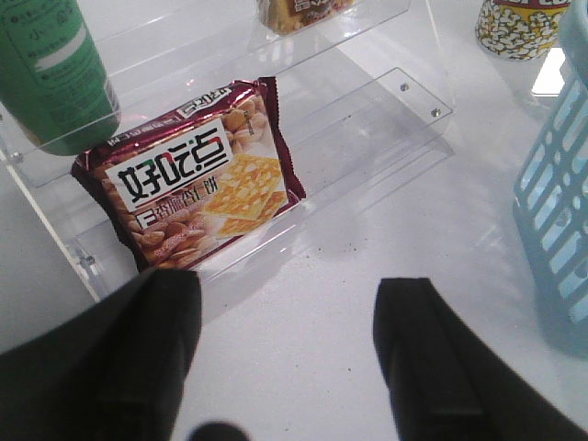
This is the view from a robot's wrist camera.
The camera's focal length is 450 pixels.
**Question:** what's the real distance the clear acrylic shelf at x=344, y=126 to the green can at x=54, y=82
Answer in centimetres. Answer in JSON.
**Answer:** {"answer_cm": 27.8}

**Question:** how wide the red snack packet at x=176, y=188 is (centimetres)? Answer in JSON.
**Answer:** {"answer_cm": 13.8}

